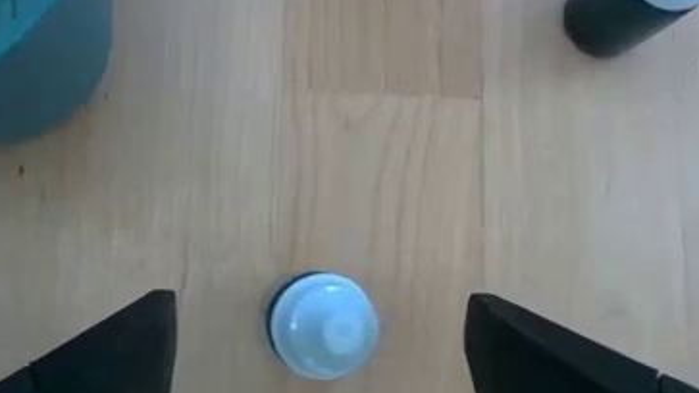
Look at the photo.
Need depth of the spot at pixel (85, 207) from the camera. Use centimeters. 13.0 cm
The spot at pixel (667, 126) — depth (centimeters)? 15.8 cm
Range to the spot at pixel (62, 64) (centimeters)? 9.5 cm
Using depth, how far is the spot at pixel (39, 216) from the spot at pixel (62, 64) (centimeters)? 4.7 cm
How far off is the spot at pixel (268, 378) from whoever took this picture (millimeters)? 132 mm
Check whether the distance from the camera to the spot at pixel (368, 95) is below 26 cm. Yes
